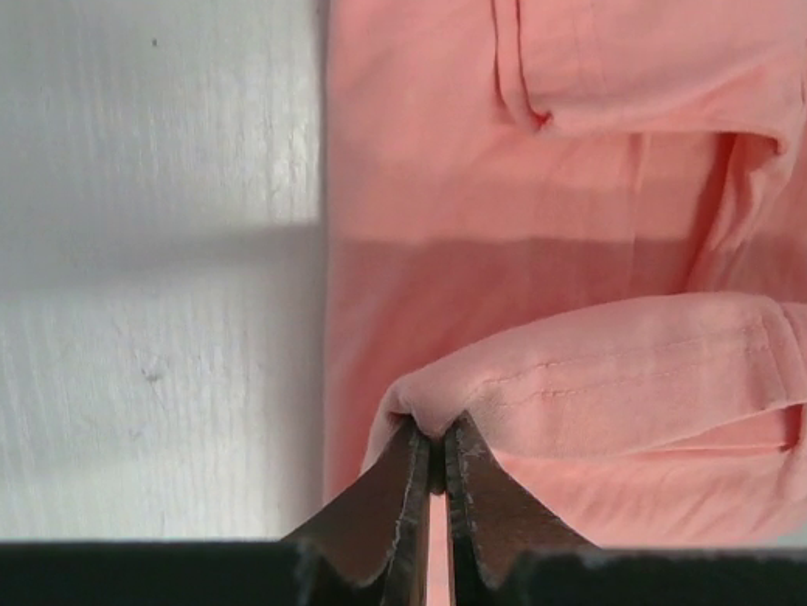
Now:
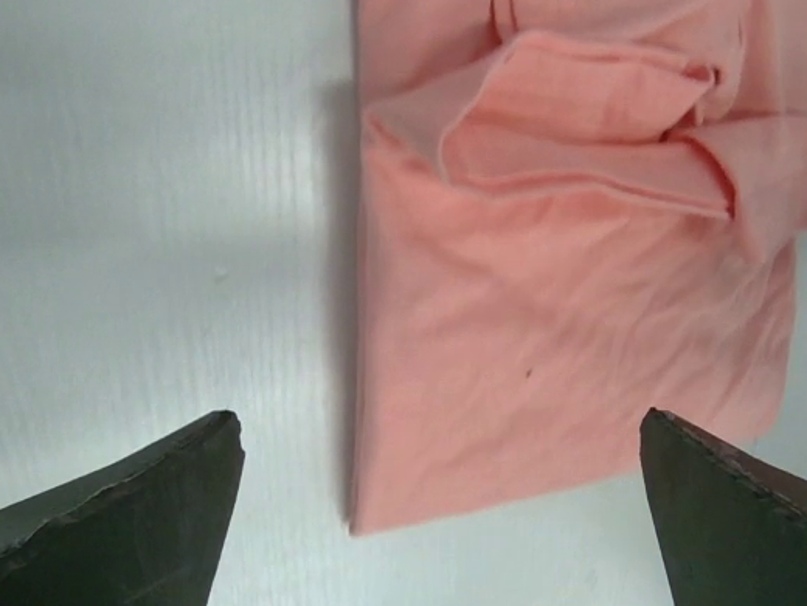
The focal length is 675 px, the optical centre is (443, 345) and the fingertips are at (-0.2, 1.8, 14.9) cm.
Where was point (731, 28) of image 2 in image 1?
[792, 88]
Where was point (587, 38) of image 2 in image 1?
[614, 111]
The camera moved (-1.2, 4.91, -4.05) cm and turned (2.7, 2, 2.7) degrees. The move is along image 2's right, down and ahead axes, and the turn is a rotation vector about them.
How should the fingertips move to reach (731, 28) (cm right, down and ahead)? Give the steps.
Same point in image 1: (792, 88)
Lens distortion: small
With the camera's turn undone = (792, 88) rotated by (-2.7, -2, -2.7) degrees = (746, 113)
Parallax in y = 113 - 28 = 85 px
Pixels from centre = 113 - 345 = -232 px
Depth = (focal length × move down - pixels from centre × move ahead) / parallax = (675 × 4.91 - (-232) × (-4.05)) / 85 = (3314.25 - 939.6) / 85 = 2374.65 / 85 = 27.9 cm
Right of the camera ≈ 12.2 cm
Down from the camera ≈ -13.3 cm
Offset = (right, down, depth) - fingertips = (12.2, -13.3, 27.9) - (-0.2, 1.8, 14.9) = (12.4, -15.1, 13.0) cm
Would the fingertips close on that exact spot? no
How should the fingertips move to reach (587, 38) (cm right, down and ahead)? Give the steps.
Same point in image 1: (614, 111)
Lens distortion: small
With the camera's turn undone = (614, 111) rotated by (-2.7, -2, -2.7) degrees = (577, 141)
Parallax in y = 141 - 38 = 103 px
Pixels from centre = 141 - 345 = -204 px
Depth = (focal length × move down - pixels from centre × move ahead) / parallax = (675 × 4.91 - (-204) × (-4.05)) / 103 = (3314.25 - 826.2) / 103 = 2488.05 / 103 = 24.2 cm
Right of the camera ≈ 5.2 cm
Down from the camera ≈ -11.1 cm
Offset = (right, down, depth) - fingertips = (5.2, -11.1, 24.2) - (-0.2, 1.8, 14.9) = (5.4, -12.9, 9.3) cm
Would the fingertips close on that exact spot? no
